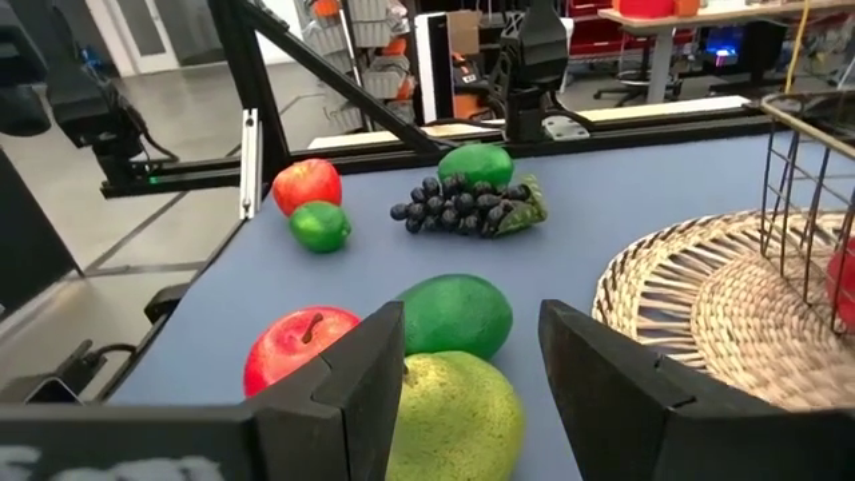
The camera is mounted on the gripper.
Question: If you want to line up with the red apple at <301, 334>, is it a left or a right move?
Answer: Left

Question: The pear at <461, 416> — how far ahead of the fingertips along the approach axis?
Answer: About 4.9cm

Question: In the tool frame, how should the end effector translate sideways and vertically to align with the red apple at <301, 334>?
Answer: 8.2cm left; 7.7cm down

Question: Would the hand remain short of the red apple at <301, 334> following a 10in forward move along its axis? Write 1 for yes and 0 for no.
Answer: 0

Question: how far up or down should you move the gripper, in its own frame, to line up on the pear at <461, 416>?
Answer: 7.8cm down

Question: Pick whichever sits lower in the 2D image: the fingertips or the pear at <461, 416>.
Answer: The pear at <461, 416>

